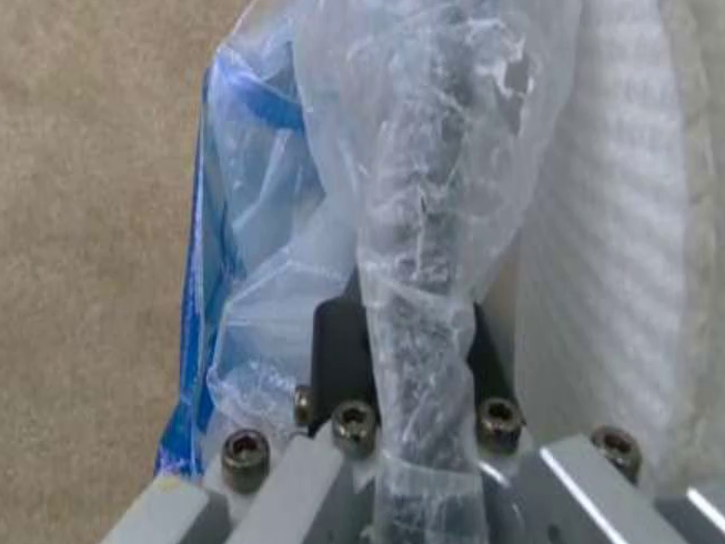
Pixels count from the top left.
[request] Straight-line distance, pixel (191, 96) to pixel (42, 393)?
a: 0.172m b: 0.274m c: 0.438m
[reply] b
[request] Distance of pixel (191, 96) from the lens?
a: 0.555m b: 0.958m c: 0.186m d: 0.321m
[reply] a
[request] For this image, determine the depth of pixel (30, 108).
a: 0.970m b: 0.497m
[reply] b
